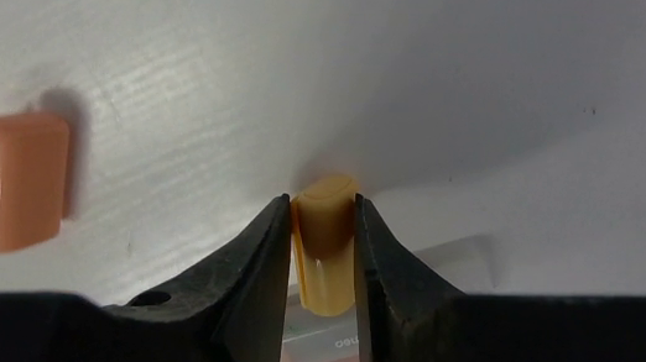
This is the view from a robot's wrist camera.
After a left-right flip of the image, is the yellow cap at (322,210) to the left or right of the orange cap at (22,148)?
left
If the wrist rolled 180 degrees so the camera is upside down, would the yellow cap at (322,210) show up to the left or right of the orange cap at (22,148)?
left
